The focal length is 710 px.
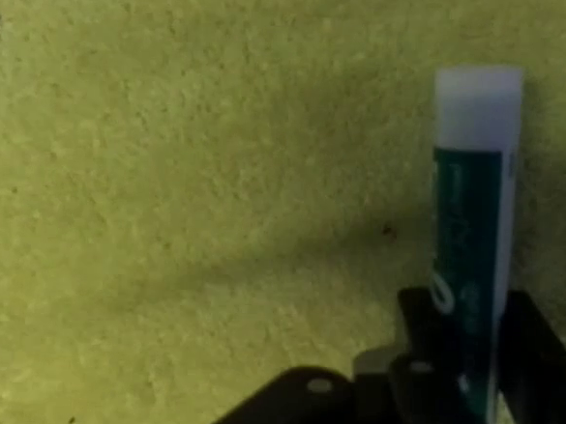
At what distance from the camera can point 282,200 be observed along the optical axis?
0.577 feet

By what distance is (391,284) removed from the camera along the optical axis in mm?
175

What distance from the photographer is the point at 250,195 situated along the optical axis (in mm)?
177

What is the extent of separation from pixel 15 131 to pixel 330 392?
11.2 centimetres

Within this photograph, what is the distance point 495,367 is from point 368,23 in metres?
0.08

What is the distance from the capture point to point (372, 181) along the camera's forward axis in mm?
171

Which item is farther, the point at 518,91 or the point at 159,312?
the point at 159,312

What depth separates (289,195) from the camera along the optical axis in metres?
0.17

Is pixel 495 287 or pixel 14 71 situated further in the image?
pixel 14 71

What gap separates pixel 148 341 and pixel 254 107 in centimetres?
6.7

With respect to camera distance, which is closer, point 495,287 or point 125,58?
point 495,287

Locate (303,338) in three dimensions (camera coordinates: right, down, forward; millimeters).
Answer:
(5, 33, 181)

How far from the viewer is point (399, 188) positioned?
0.17 m

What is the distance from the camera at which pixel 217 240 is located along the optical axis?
180mm

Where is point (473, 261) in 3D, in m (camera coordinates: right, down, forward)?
(0.041, 0.011, 0.149)

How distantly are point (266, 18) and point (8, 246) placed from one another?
0.09 m

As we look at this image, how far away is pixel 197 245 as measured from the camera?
0.595 feet

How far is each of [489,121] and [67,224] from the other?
0.11 m

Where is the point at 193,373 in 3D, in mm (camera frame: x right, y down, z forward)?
(-23, 43, 187)

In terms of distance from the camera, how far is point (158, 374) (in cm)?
18.9

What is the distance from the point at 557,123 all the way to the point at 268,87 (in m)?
0.07
